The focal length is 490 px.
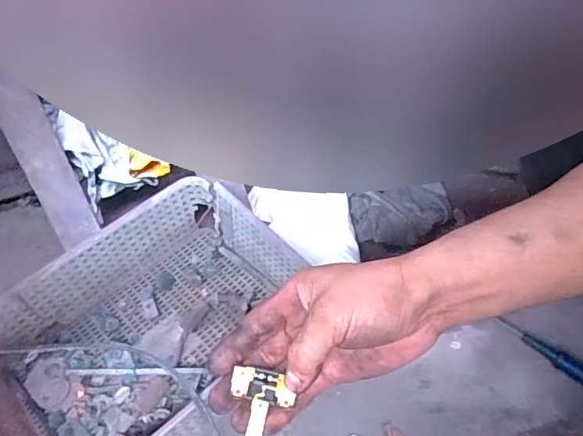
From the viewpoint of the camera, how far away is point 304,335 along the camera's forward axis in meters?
0.302

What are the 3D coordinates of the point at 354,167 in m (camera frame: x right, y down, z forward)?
(0.102, -0.081, 0.796)

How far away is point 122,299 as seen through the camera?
0.661 m

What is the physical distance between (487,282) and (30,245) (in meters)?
0.711

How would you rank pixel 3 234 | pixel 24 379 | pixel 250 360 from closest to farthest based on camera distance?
pixel 250 360
pixel 24 379
pixel 3 234

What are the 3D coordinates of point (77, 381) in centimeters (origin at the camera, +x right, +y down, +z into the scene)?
(-25.6, 19.6, 58.9)

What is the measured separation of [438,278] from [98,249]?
468 millimetres

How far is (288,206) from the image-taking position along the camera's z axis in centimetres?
74.0

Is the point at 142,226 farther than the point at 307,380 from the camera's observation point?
Yes

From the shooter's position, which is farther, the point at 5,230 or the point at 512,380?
the point at 5,230

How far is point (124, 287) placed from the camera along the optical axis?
67.0 centimetres

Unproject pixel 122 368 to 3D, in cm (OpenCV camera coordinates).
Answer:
(-20.2, 18.0, 59.0)

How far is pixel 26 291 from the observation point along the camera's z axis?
588 mm

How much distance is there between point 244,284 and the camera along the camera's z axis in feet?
2.199

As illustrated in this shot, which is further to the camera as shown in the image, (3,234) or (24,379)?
(3,234)

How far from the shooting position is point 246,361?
333 mm

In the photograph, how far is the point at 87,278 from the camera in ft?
2.091

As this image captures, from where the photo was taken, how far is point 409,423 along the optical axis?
0.537m

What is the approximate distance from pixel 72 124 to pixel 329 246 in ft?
1.219

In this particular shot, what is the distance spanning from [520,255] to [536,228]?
0.020m

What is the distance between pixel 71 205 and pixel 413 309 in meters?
0.485

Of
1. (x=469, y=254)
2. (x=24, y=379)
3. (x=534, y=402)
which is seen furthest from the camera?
(x=24, y=379)

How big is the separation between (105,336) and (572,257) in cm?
54.1
